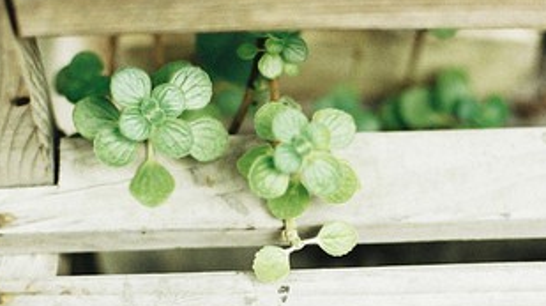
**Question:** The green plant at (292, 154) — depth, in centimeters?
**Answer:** about 56.3 cm

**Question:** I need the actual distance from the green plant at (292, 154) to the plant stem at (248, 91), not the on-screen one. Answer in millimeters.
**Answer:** about 98 mm

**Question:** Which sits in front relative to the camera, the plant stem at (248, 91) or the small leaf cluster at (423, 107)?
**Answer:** the plant stem

